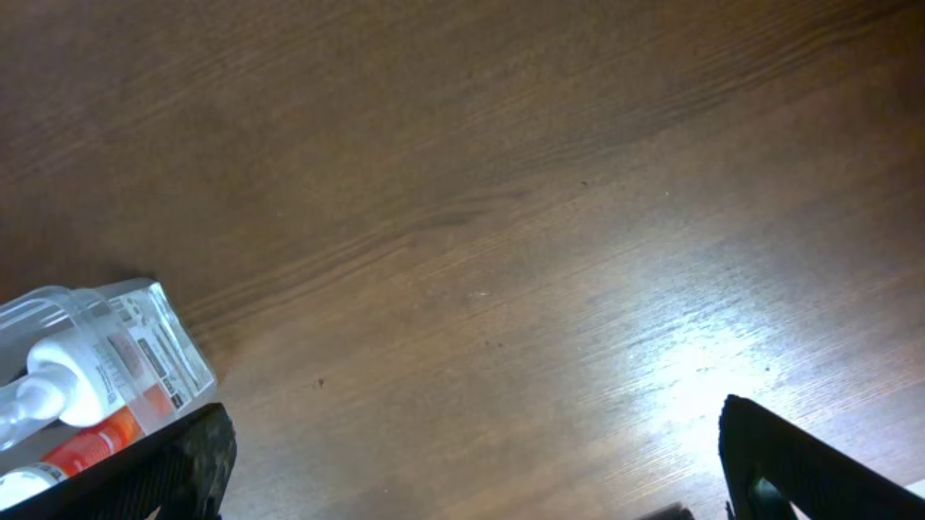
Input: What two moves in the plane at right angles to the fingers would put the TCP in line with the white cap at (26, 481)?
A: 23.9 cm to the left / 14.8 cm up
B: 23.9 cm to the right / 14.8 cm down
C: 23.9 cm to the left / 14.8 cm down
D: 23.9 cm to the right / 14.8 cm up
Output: C
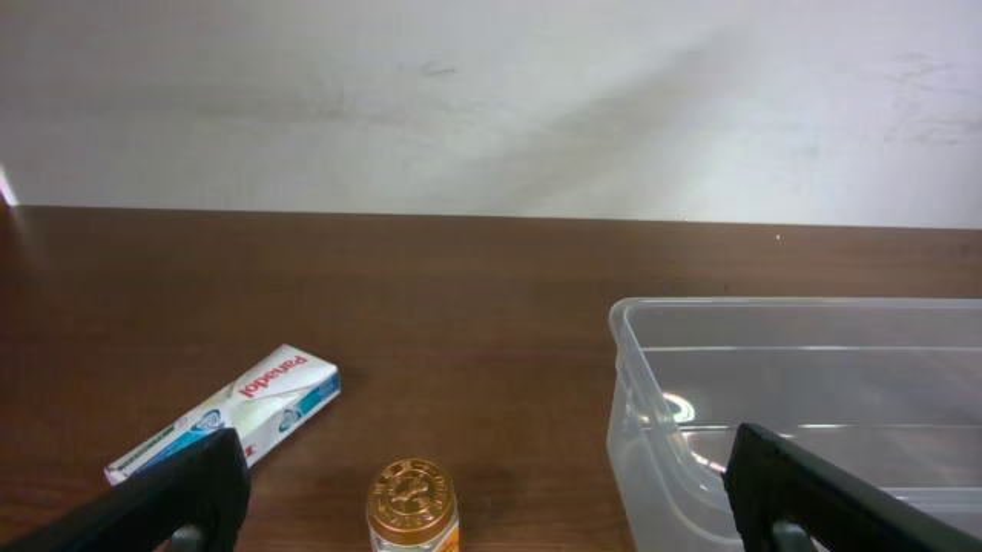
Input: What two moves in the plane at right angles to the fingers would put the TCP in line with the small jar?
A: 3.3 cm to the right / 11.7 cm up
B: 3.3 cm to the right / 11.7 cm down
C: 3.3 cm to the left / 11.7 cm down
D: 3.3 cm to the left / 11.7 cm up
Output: C
